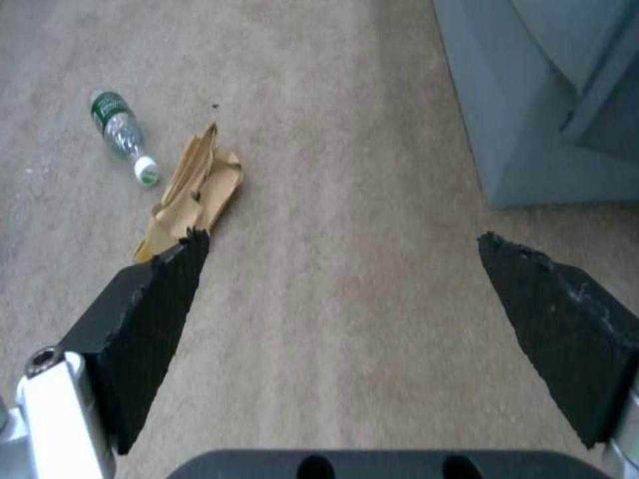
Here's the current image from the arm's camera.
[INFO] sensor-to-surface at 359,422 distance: 35.3 cm
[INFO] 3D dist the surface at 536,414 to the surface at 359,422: 18.6 cm
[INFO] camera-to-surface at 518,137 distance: 35.2 cm
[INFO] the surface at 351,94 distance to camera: 57.2 cm
